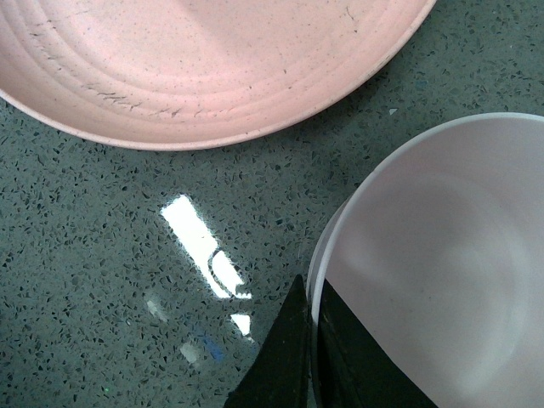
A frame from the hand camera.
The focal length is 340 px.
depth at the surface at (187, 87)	15 cm
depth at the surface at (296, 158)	15 cm
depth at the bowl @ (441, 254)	14 cm
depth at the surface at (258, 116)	13 cm
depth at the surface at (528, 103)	15 cm
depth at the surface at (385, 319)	13 cm
